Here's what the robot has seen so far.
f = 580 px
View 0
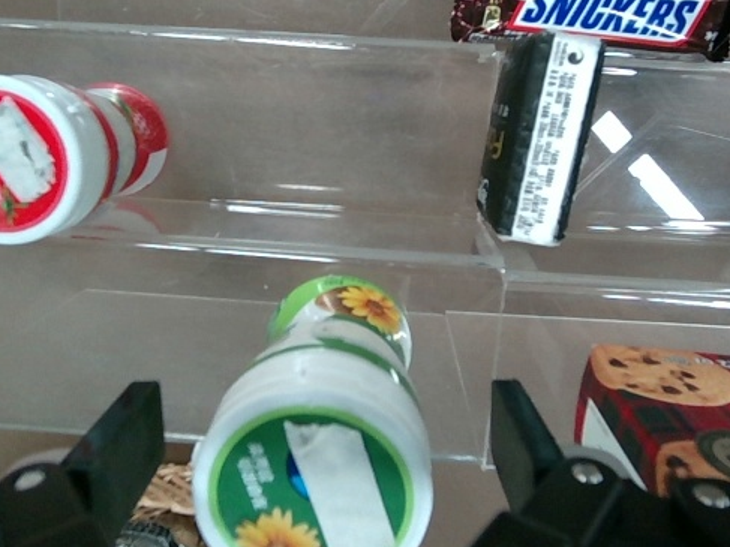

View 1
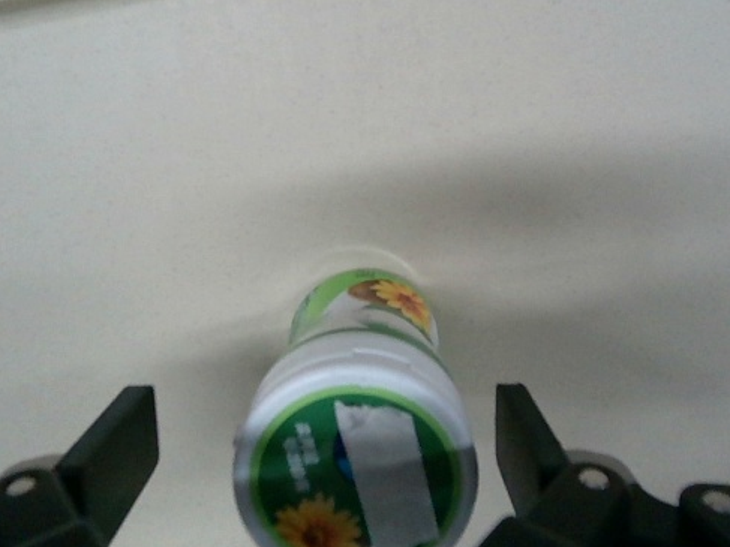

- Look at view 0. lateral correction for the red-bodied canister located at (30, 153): Left.
